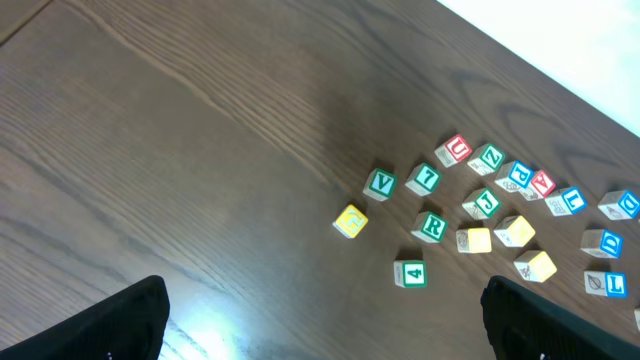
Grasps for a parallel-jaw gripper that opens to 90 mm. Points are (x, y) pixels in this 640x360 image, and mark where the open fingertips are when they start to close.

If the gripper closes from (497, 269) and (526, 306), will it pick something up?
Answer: No

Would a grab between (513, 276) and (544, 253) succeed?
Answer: Yes

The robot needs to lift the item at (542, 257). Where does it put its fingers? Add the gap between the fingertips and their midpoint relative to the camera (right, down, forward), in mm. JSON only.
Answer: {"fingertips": [[508, 254], [541, 286]], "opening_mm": 61, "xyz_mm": [273, 121, 434]}

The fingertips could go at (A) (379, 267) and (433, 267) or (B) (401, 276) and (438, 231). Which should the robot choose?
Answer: A

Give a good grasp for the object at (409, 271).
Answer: [[378, 277], [435, 269]]

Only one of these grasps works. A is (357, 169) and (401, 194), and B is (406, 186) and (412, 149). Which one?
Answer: A

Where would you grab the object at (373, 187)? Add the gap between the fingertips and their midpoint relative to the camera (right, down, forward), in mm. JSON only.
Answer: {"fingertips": [[359, 178], [395, 195]], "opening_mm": 54, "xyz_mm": [73, 9, 431]}

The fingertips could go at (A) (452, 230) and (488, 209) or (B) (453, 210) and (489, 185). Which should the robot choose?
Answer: B

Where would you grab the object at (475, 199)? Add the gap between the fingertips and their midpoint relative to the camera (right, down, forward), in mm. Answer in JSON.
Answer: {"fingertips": [[457, 219], [493, 187]], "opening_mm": 74, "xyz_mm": [211, 31, 444]}

